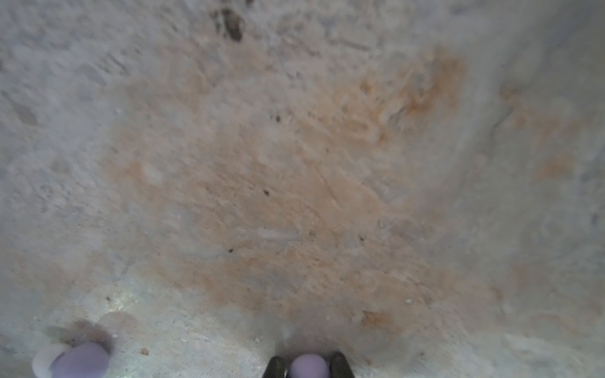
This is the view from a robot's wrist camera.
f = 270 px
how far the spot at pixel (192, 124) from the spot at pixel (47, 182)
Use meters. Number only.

0.049

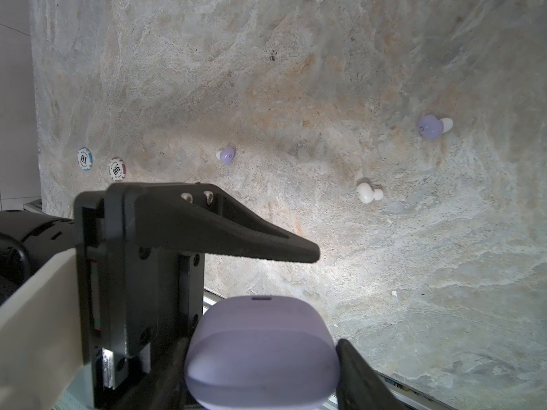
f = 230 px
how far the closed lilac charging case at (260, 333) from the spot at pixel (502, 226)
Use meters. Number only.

0.273

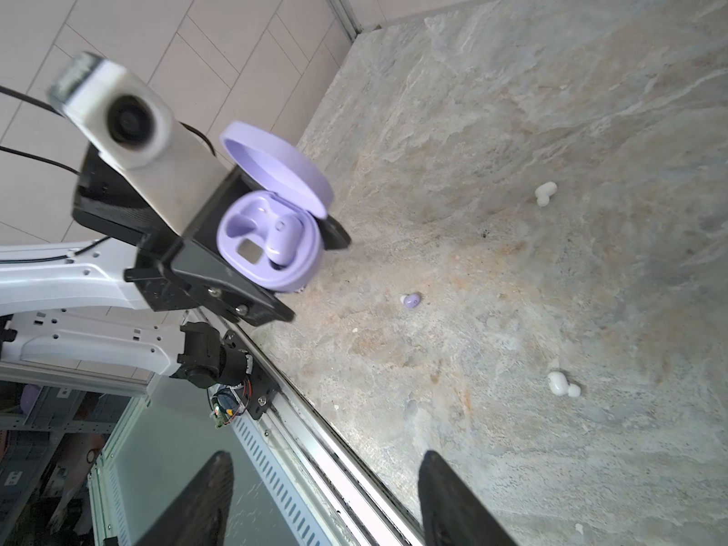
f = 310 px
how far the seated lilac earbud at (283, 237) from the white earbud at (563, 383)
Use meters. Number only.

0.318

